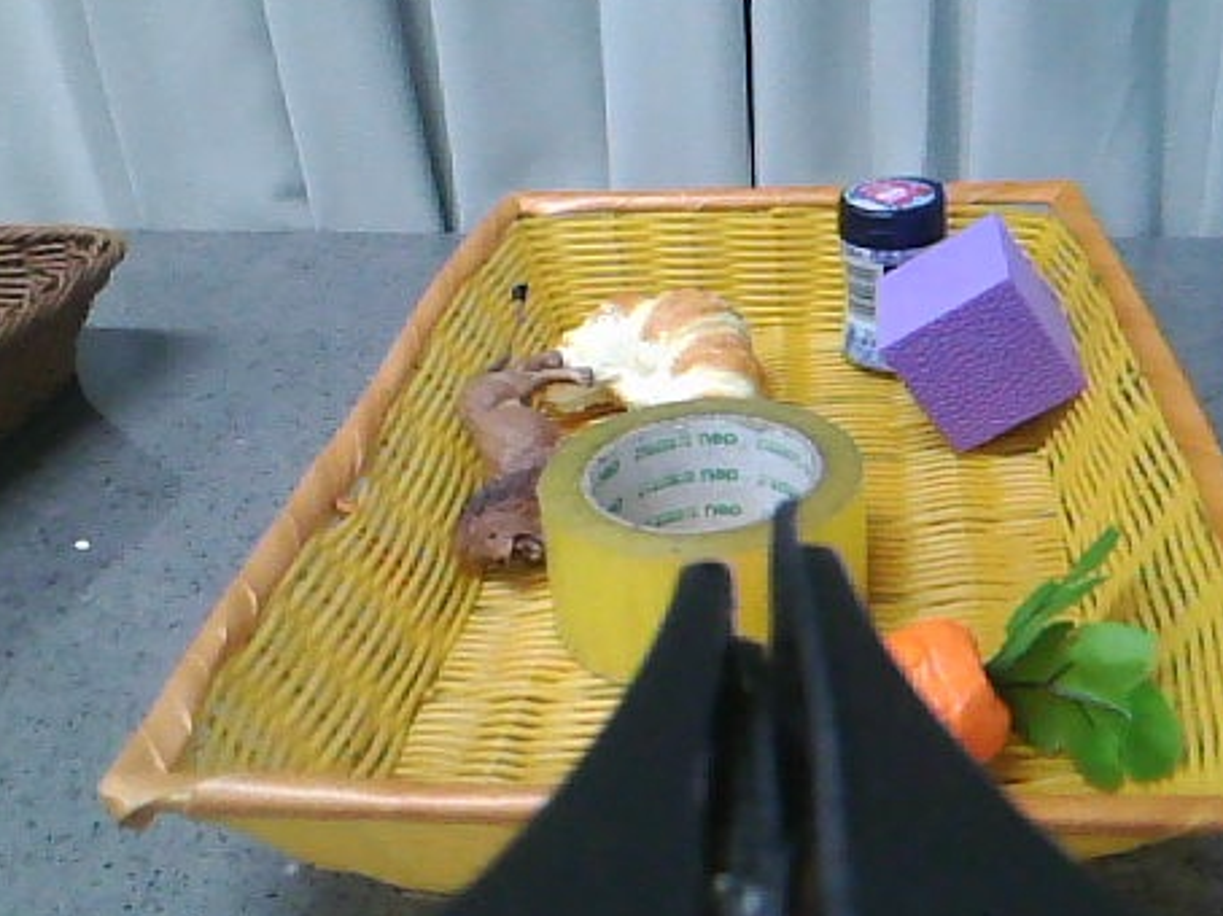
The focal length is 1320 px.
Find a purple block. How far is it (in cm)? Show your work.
Pixel: (981, 335)
Edge pixels: (928, 248), (1017, 426)
Size in pixels = √((1017 − 928)² + (426 − 248)²) = 199 px
Real size ≈ 8.4 cm
Distance from the camera = focal length × real size / size in pixels = 1320 × 8.4 / 199 = 55.7 cm
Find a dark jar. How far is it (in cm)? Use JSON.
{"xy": [879, 262], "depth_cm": 57.8}
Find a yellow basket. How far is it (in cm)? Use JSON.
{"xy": [292, 572], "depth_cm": 39.7}
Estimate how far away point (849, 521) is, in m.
0.42
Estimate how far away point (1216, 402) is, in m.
0.59
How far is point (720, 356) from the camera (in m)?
0.54
